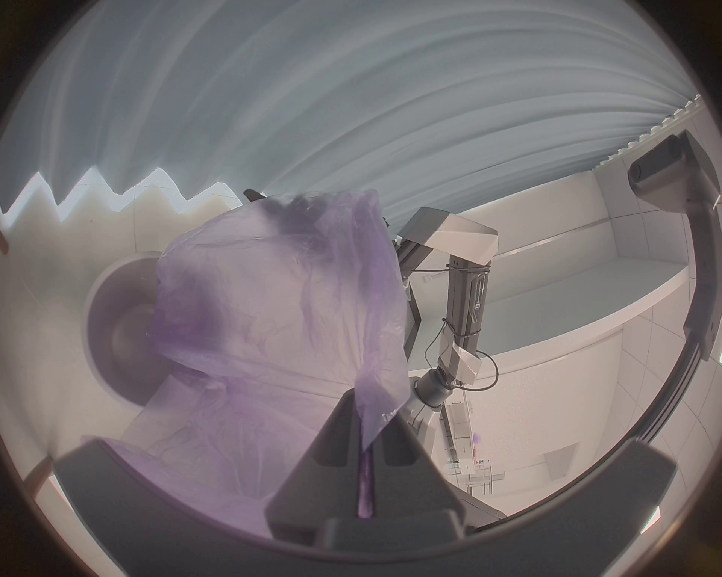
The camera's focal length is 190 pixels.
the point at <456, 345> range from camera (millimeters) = 355
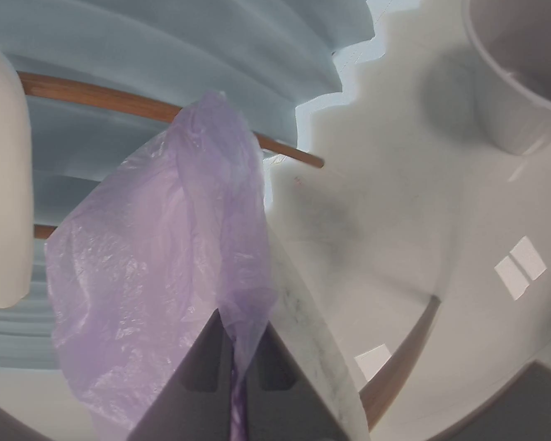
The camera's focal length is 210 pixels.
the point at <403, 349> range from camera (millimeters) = 212
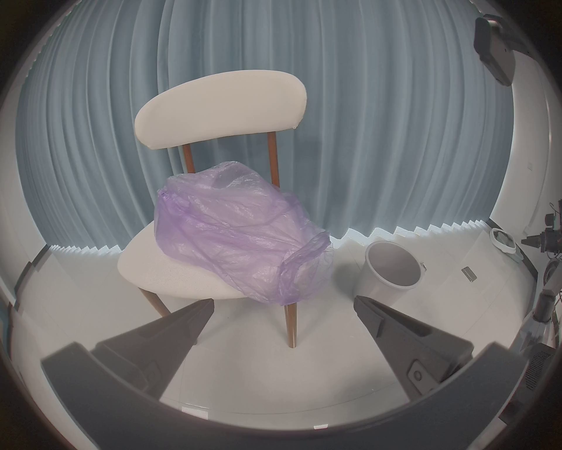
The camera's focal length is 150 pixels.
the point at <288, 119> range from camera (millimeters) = 330
